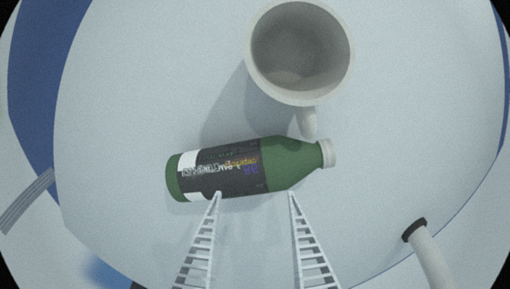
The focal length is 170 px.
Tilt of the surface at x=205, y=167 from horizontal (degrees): 46
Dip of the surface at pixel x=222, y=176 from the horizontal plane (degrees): 25
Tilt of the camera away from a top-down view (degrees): 26
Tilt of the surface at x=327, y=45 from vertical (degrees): 5
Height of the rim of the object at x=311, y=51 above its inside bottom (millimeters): 64
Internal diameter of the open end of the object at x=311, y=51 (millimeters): 66
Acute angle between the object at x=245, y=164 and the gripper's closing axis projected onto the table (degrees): 12
